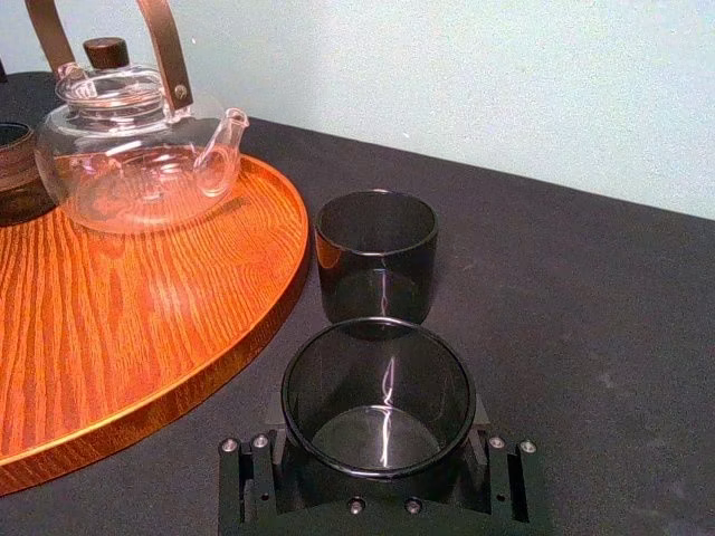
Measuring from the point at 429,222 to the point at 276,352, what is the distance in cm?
10.9

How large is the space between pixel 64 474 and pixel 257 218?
8.10 inches

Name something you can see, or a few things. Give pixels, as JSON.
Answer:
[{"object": "held glass", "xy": [377, 257]}]

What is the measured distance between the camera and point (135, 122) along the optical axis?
0.950 ft

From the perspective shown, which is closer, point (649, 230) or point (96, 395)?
point (96, 395)

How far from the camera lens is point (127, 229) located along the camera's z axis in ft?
1.018

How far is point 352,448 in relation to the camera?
0.185 m

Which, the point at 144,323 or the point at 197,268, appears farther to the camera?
the point at 197,268

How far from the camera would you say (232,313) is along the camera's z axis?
0.256 m

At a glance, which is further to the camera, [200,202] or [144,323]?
[200,202]

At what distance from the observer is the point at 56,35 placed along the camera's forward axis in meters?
0.316

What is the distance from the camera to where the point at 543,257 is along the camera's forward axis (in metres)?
0.299

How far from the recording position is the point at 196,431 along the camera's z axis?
20.0 centimetres

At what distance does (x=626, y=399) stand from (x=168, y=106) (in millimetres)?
319

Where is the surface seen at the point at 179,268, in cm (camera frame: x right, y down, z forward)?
(-12.0, -0.4, 29.1)

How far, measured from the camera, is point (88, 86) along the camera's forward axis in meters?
0.295

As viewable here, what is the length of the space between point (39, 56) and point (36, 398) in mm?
768

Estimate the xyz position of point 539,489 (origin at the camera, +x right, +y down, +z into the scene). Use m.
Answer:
(0.057, 0.069, 0.140)
